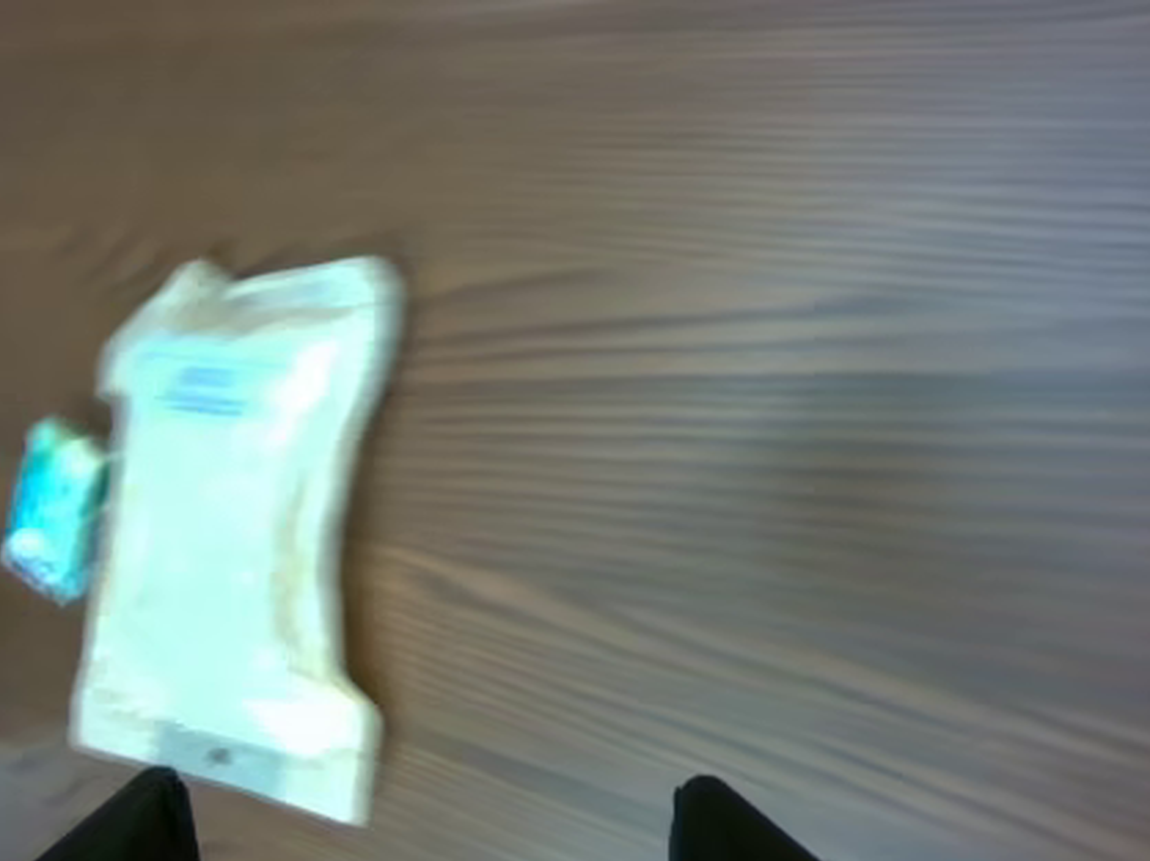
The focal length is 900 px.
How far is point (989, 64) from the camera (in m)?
0.266
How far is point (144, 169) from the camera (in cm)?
41.4
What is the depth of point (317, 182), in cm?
37.3
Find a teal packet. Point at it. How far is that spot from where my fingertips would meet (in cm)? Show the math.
Where the fingertips would meet: pixel (452, 819), depth ~ 9.5 cm
Teal packet: pixel (61, 482), depth ~ 41.2 cm
Forward = object depth - fingertip depth = 41.2 - 9.5 = 31.7 cm
Right of the fingertips ~ -18.2 cm
Down from the fingertips ~ -3.9 cm
Straight-line distance = sqrt(forward**2 + right**2 + down**2) = sqrt(31.7**2 + (-18.2)**2 + (-3.9)**2) = 36.8 cm
